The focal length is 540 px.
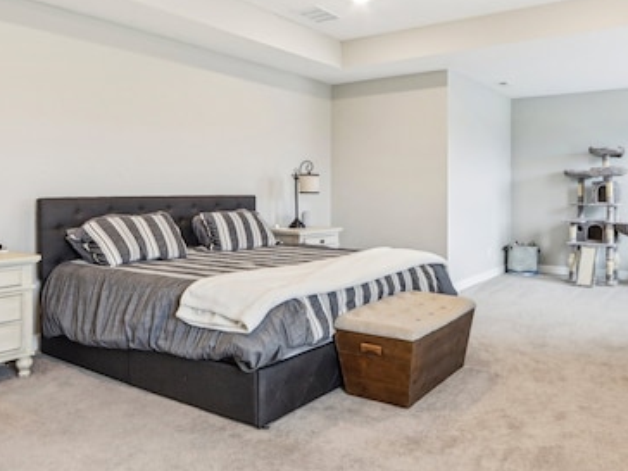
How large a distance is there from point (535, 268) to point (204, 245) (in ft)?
14.6

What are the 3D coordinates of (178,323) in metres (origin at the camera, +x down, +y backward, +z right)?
(0.45, -3.01, -0.69)

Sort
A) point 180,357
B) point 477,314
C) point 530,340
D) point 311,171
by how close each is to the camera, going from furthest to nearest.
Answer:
point 311,171
point 477,314
point 530,340
point 180,357

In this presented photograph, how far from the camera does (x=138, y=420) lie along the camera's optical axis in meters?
2.90

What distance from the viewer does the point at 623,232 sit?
6178 mm

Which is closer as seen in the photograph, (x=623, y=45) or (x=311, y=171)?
(x=623, y=45)

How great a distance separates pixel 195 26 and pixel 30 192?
68.5 inches

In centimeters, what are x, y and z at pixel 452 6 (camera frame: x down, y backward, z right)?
(-198, -444, 120)

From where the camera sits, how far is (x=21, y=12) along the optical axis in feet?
12.8

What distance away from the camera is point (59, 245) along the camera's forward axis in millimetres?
4138

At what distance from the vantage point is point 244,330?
270cm

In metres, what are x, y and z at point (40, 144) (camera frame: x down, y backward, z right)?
(-0.67, -4.11, -1.93)

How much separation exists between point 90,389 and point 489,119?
532 centimetres

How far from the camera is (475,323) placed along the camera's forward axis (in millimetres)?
4581

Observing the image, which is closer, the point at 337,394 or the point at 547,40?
the point at 337,394

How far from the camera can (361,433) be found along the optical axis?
261 cm

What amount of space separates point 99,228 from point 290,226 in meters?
2.25

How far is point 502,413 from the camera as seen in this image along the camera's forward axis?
278cm

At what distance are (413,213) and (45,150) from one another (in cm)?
360

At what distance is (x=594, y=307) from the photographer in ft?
16.6

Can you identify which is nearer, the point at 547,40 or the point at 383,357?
the point at 383,357

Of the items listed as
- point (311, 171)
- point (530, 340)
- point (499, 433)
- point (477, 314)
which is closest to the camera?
point (499, 433)

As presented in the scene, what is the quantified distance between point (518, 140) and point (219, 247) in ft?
15.2
